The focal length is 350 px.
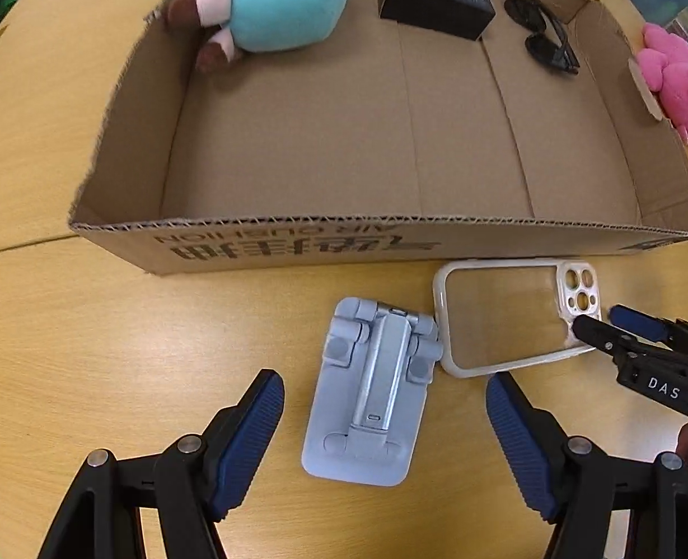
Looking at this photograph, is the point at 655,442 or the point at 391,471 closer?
the point at 391,471

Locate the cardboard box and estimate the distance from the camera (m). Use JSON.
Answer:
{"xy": [293, 241], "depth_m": 0.147}

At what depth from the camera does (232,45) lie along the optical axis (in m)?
0.181

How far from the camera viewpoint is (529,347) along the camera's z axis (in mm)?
219

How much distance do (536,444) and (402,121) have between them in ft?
0.725

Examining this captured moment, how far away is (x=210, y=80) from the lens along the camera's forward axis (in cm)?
21.1

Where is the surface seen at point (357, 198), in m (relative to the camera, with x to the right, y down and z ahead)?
(0.008, -0.051, 0.213)

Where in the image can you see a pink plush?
[683,87]

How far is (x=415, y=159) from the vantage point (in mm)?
222

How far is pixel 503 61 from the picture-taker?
0.842 feet

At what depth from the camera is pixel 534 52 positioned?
25.7 cm

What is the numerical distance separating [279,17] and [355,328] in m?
0.196

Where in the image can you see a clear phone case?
(506,319)

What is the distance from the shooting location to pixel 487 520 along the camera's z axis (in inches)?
7.65

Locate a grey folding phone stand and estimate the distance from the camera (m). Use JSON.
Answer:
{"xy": [371, 392], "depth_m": 0.179}

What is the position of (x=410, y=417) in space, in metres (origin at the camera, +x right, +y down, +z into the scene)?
(0.038, 0.082, 0.190)

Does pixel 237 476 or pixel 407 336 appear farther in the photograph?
pixel 407 336

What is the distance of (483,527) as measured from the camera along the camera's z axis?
19.3 centimetres

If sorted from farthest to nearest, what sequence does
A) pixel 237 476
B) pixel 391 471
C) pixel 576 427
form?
pixel 576 427 → pixel 391 471 → pixel 237 476

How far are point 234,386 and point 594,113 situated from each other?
0.420 m

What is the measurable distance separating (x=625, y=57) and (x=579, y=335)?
32.3 centimetres
